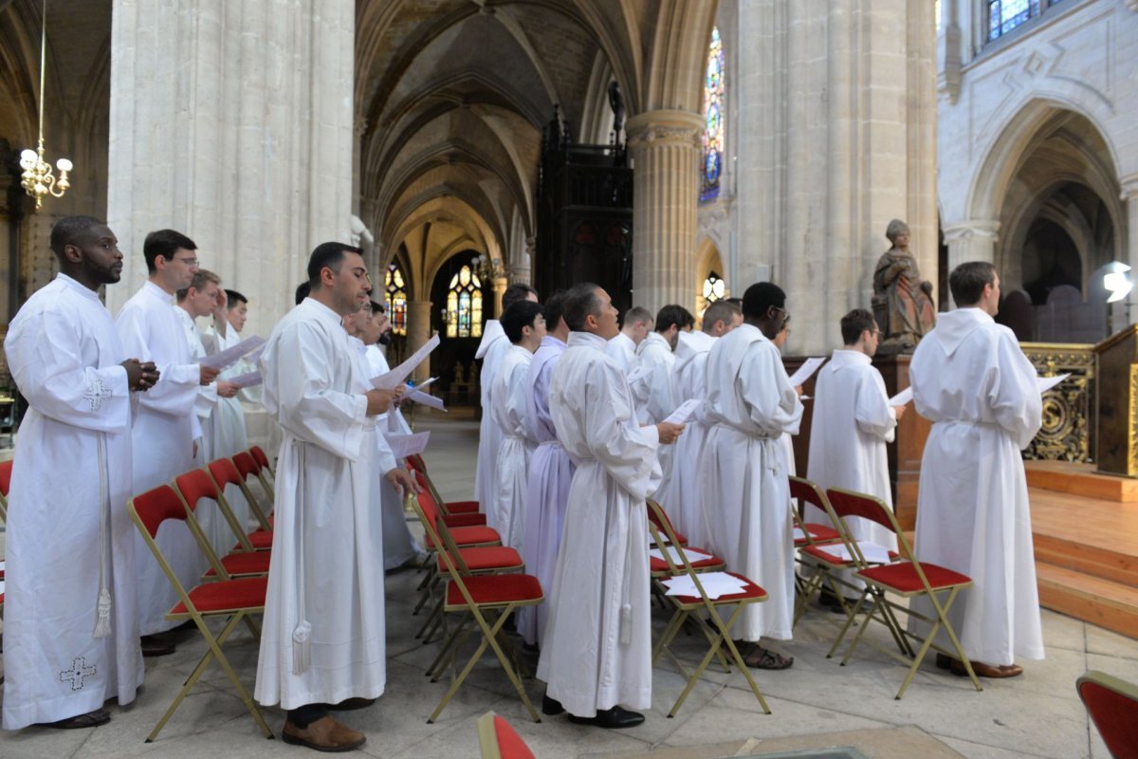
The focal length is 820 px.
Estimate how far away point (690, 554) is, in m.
4.238
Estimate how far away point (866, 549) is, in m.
4.375
